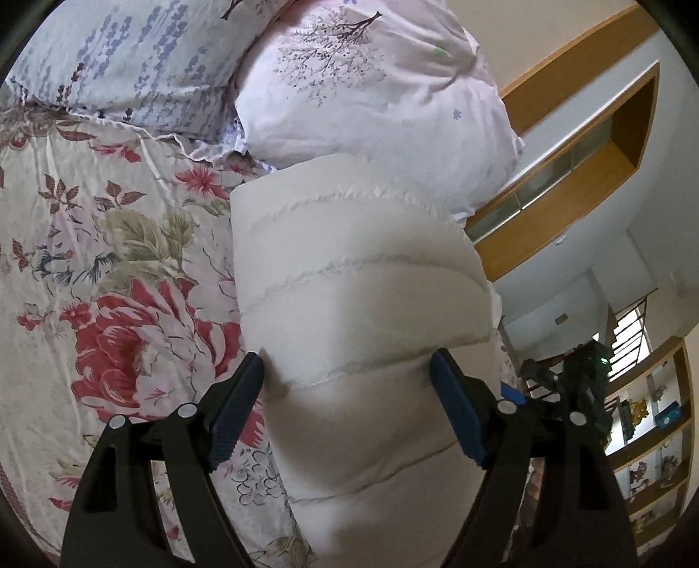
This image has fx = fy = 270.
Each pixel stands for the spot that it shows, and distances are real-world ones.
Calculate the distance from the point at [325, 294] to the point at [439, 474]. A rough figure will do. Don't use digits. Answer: Four inches.
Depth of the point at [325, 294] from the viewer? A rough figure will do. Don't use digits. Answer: Five inches.
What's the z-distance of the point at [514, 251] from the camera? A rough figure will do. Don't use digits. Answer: Fifty-nine inches.
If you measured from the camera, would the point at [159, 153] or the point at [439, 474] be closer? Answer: The point at [439, 474].
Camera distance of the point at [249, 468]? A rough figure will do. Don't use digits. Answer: Four inches.
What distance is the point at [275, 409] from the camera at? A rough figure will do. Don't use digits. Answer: Four inches.
